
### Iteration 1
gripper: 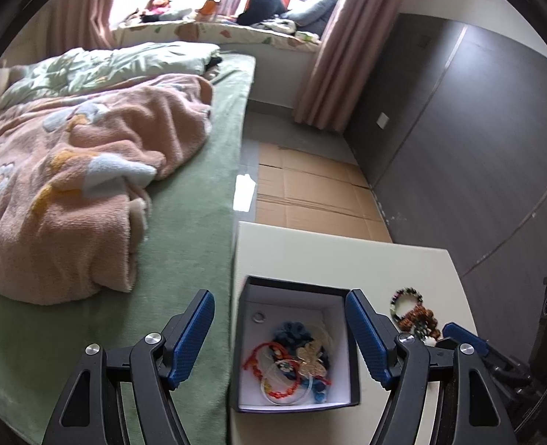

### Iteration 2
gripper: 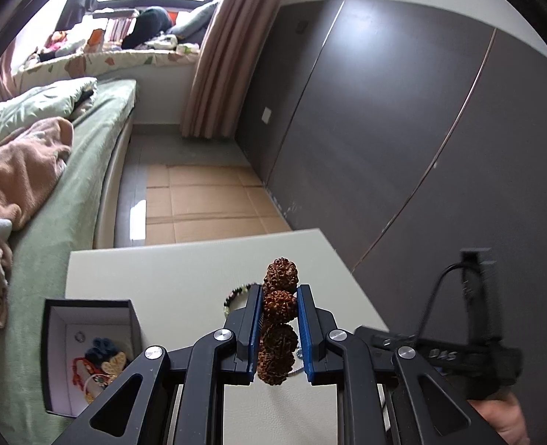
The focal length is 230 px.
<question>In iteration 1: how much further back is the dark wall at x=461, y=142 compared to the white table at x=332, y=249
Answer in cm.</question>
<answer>approx. 32.2 centimeters</answer>
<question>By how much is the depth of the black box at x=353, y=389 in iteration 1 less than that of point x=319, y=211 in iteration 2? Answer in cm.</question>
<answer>80.6 centimeters</answer>
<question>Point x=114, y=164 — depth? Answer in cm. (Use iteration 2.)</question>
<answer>approx. 68.6 centimeters</answer>
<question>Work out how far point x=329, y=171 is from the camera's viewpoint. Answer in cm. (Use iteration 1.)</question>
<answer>approx. 129.9 centimeters</answer>
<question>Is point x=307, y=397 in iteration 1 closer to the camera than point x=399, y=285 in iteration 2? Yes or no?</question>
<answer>yes</answer>
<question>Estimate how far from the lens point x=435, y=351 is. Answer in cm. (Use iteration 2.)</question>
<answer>approx. 11.7 centimeters</answer>
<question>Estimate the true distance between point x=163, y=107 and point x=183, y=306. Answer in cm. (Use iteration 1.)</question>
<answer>approx. 31.9 centimeters</answer>
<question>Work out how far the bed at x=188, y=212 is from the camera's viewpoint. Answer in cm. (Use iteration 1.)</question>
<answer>approx. 29.2 centimeters</answer>
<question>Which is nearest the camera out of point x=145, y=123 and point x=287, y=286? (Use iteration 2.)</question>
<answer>point x=287, y=286</answer>
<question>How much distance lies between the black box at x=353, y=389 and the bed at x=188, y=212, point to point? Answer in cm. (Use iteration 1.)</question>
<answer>approx. 28.1 centimeters</answer>
